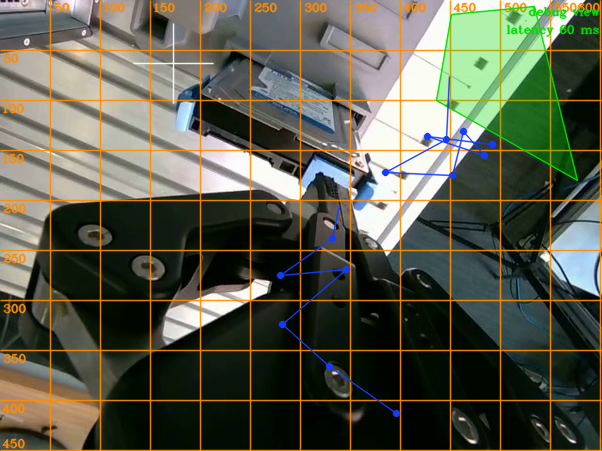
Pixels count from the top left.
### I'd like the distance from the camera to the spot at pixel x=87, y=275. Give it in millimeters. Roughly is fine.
68

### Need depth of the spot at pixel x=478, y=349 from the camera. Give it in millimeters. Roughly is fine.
94

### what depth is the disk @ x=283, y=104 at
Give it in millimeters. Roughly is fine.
233

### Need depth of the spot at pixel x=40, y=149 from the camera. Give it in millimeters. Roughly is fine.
378

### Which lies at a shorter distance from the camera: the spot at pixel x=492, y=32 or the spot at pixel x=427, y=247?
spot at pixel x=492, y=32

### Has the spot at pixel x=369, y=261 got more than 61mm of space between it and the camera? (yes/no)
yes

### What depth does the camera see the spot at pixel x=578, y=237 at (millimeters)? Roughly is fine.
1199

